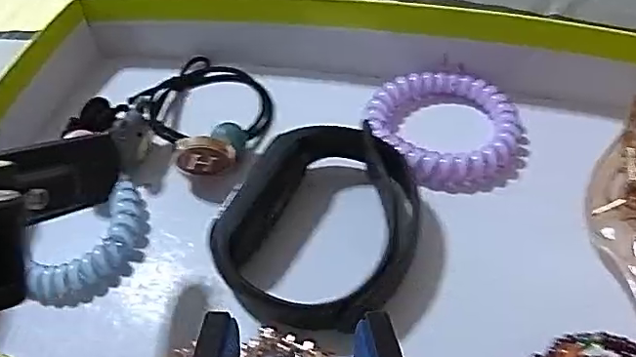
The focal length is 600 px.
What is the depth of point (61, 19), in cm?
23.3
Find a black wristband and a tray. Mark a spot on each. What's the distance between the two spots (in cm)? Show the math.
Black wristband: pixel (244, 224), depth ≈ 17.0 cm
Tray: pixel (504, 273), depth ≈ 16.5 cm
Offset across the image ≈ 7.6 cm
Depth offset = 17.0 − 16.5 = 0.5 cm
Straight-line distance = √(offset across the image² + depth offset²) = √(7.6² + 0.5²) = 7.6 cm
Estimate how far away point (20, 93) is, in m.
0.218
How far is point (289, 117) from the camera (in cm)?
21.6
